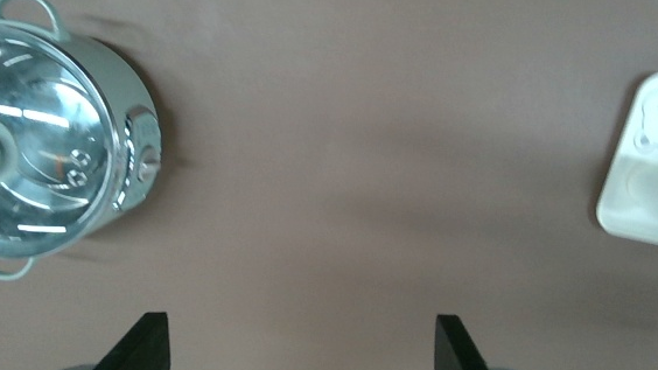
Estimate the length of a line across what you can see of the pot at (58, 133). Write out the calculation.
Physical size ≈ 25.0 cm
Opposite edges: (57, 11), (57, 251)
Size in pixels = 251 - 11 = 240 px
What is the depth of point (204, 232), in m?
0.622
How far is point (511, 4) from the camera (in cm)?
57.1
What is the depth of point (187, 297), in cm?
63.9
